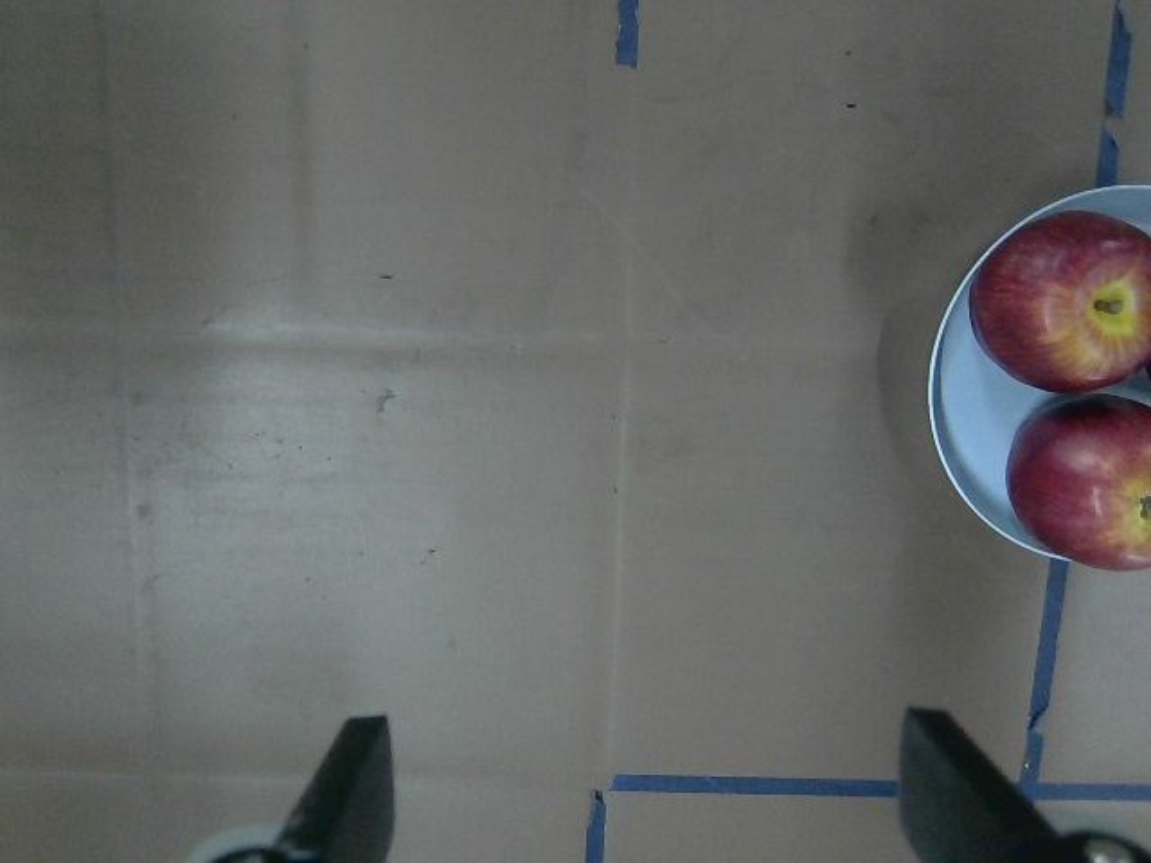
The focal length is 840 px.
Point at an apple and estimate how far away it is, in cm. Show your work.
Pixel: (1061, 295)
Endpoints: (1060, 213), (1060, 392)
Size in the image = 392 - 213 = 179 px
Physical size: about 7.7 cm
Depth = focal length * physical size / size in the image = 840 * 7.7 / 179 = 36.1 cm
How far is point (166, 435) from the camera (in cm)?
42.1
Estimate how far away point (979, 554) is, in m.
0.433
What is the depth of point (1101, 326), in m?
0.343
